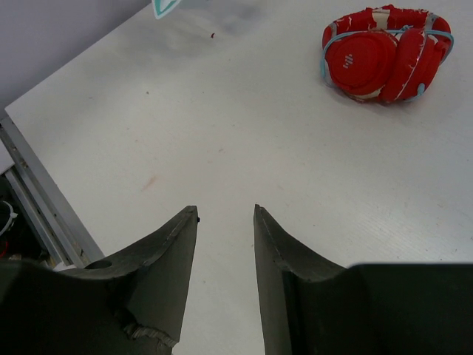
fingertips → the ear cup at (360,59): 12 inches
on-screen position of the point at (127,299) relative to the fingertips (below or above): below
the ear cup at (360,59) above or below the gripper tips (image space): above
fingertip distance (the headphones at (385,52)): 12 inches
